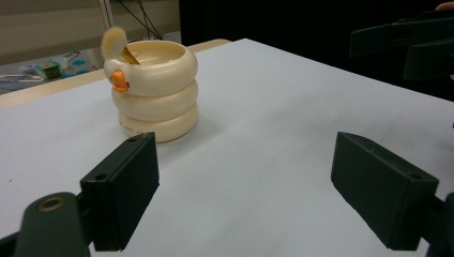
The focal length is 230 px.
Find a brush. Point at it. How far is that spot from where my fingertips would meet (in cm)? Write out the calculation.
Where the fingertips would meet: pixel (248, 142), depth ≈ 11.2 cm
Brush: pixel (114, 43), depth ≈ 20.0 cm
Forward = object depth − fingertip depth = 20.0 − 11.2 = 8.8 cm
Right of the fingertips ≈ -10.8 cm
Down from the fingertips ≈ -8.0 cm
Distance = √(forward² + right² + down²) = √(8.8² + (-10.8)² + (-8.0)²) = 16.1 cm
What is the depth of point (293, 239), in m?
0.197
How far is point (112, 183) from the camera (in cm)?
6.4
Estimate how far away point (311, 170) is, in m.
0.261
